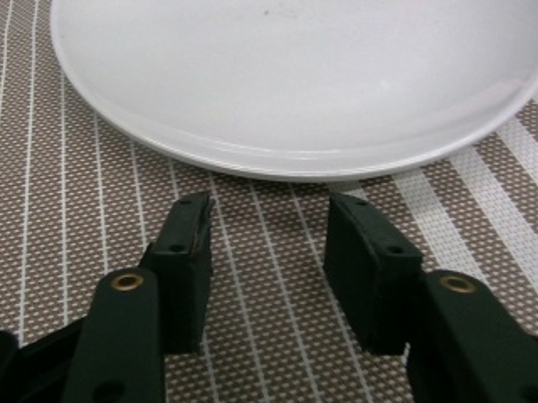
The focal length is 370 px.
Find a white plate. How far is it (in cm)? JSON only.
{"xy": [279, 89], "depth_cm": 14.1}
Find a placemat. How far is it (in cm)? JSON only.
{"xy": [27, 202], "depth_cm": 12.6}
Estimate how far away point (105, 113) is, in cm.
11.9
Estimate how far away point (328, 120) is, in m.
0.13
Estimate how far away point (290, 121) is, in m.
0.13
